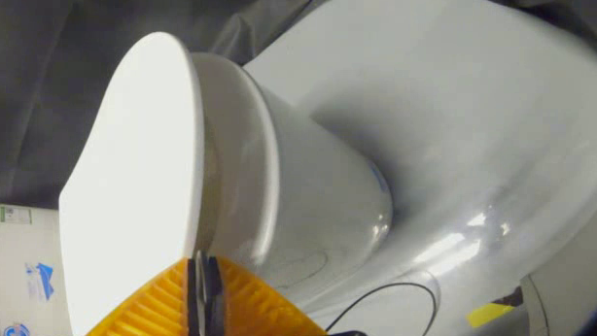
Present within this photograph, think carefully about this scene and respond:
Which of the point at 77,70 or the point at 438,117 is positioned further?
the point at 77,70

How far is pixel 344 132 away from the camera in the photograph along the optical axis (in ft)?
2.089

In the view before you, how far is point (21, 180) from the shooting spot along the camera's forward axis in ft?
2.700

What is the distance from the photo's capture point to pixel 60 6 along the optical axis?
512 millimetres

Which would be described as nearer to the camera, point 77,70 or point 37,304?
point 37,304

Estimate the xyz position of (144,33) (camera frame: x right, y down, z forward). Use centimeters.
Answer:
(-41.8, -44.2, 73.2)

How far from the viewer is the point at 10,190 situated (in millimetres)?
815

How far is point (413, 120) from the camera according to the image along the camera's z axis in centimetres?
54.7

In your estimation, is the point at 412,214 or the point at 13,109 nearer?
the point at 412,214

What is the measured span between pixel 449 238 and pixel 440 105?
0.259 m

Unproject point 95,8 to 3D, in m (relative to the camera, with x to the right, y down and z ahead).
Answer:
(-0.498, -0.482, 0.583)

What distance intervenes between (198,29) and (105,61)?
0.304 m

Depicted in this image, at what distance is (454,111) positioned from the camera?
500 mm

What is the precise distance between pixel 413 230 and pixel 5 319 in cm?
65.7

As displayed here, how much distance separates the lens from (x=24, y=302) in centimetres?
29.7

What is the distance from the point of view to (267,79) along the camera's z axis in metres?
0.834

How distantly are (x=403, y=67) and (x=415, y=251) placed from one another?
39.2 cm

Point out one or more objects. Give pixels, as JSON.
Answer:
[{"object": "bowl", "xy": [319, 200]}]
